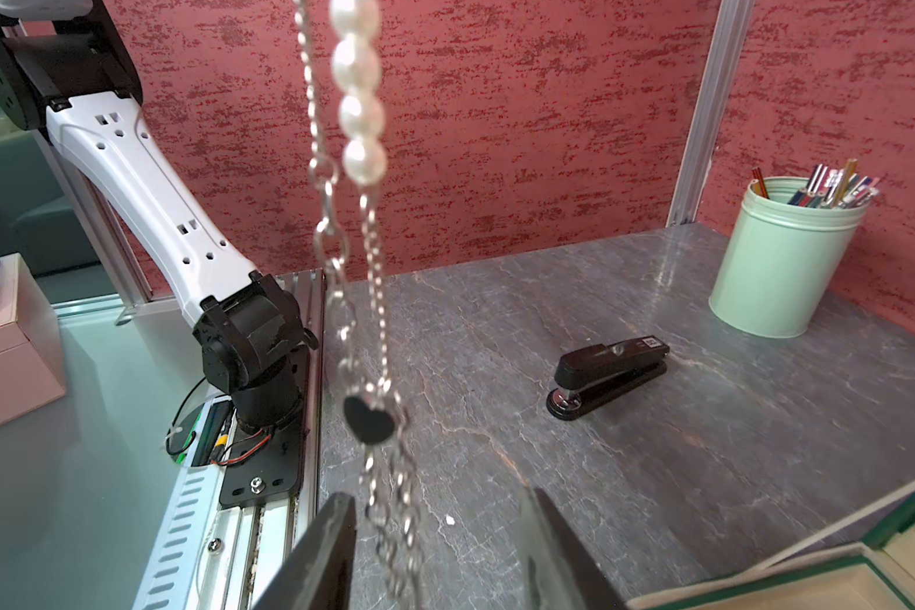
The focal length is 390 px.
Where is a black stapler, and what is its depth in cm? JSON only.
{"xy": [599, 373], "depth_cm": 39.3}
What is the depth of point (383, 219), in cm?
68.7
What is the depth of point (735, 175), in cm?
69.5
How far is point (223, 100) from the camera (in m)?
0.555
